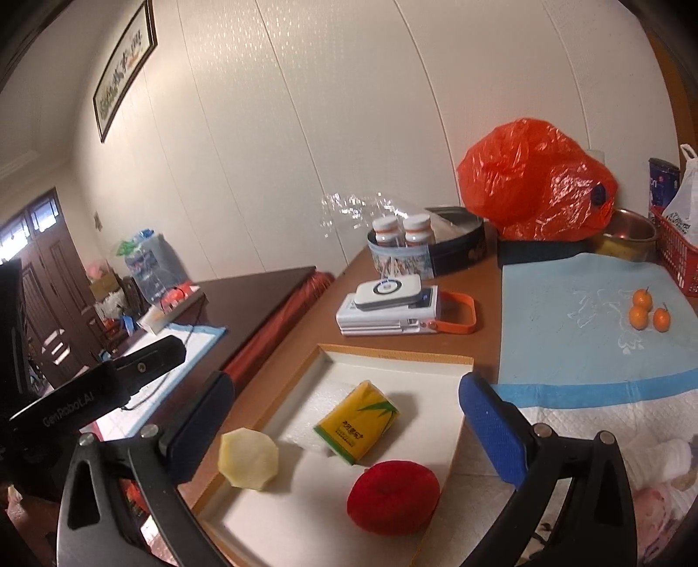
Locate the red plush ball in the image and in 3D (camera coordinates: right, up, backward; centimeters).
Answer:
(392, 495), at (3.3, -14.5, -15.3)

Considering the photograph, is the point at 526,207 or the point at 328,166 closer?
the point at 526,207

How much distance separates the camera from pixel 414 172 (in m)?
0.642

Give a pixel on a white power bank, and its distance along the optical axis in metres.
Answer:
(387,292), 0.377 metres

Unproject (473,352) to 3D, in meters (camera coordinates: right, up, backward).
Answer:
(0.158, -0.071, -0.305)

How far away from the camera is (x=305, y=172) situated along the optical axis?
0.770 m

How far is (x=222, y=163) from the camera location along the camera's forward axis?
2.842 feet

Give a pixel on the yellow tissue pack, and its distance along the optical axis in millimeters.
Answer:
(357, 421), 234 millimeters

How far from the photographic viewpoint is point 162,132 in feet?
2.910

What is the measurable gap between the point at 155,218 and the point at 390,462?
5.658 feet

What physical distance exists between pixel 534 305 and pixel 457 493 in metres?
0.288

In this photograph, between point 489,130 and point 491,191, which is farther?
point 489,130

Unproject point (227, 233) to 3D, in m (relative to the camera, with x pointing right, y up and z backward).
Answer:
(-0.518, 0.266, -1.067)

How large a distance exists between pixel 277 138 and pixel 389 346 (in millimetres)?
730

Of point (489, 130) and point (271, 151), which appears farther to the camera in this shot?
point (271, 151)

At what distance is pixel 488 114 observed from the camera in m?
0.469

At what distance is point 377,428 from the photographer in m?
0.233

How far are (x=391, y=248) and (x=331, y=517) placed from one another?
0.433 meters

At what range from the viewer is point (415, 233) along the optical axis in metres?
0.477

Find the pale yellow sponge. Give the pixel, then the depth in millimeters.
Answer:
(247,458), 222 millimeters

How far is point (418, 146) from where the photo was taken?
1.954ft
